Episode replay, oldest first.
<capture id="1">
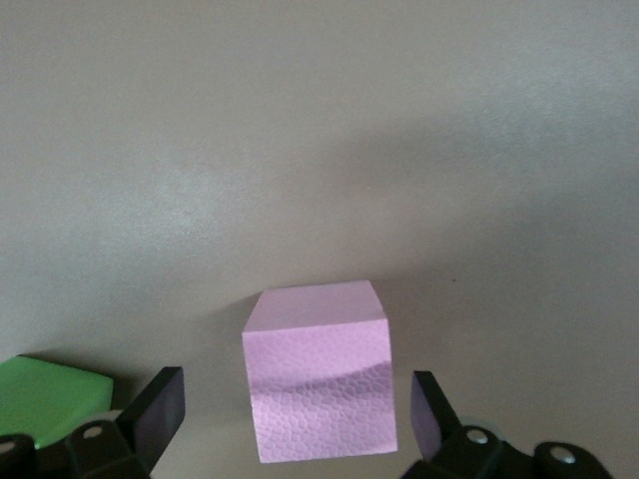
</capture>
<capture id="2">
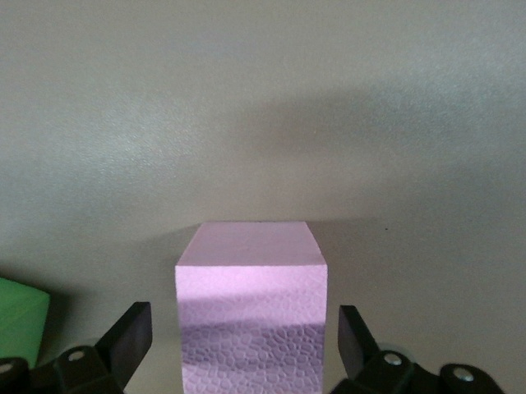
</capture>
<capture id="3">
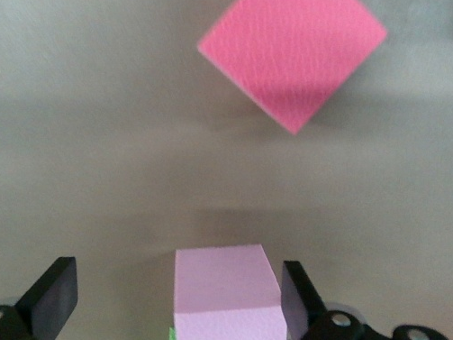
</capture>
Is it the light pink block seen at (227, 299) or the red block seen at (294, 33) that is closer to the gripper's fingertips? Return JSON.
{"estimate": "light pink block"}
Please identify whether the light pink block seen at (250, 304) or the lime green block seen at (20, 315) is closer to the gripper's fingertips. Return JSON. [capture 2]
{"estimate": "light pink block"}
